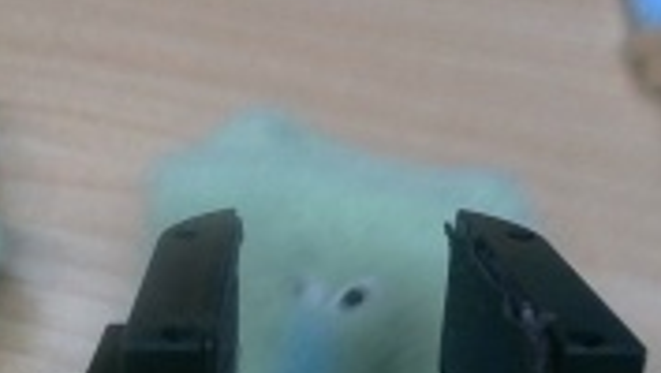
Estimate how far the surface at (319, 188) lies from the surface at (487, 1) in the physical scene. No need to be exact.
about 4 inches
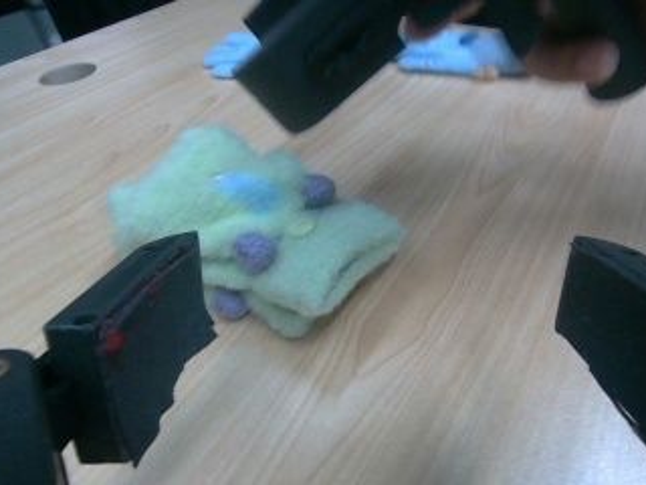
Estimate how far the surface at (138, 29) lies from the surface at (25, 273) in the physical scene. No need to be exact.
about 15 inches
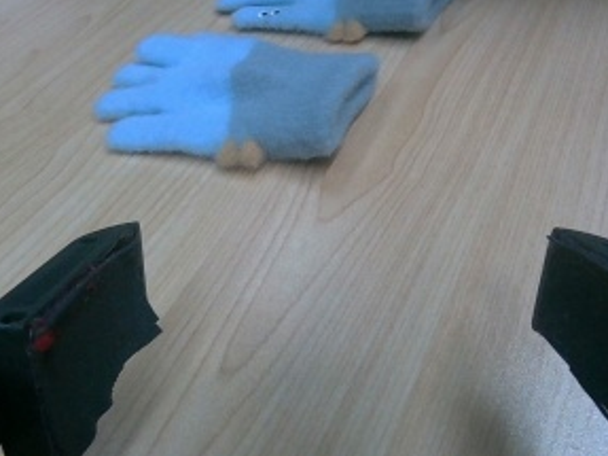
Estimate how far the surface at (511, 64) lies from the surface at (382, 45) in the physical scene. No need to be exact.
about 2 inches
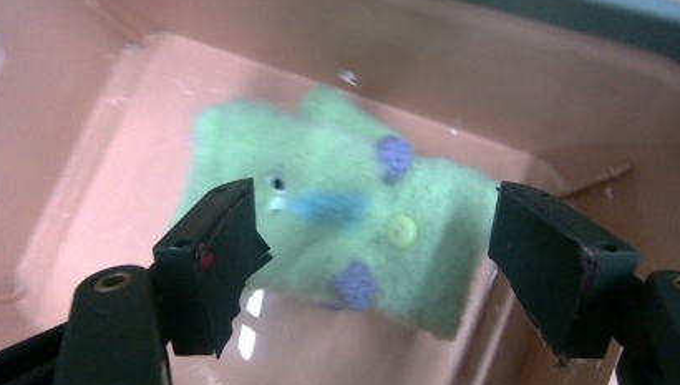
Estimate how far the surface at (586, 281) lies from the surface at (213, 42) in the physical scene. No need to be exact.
about 8 inches
